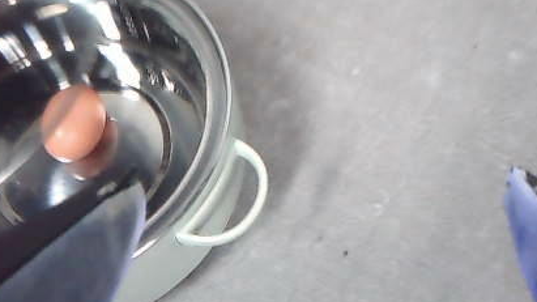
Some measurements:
**Question:** Should you shift left or right to be lined up with the egg located at x=75, y=123?
A. right B. left
**Answer:** B

**Question:** how much further forward from the gripper tips to the egg located at x=75, y=123
A. 17 cm B. 11 cm C. 41 cm D. 26 cm
**Answer:** D

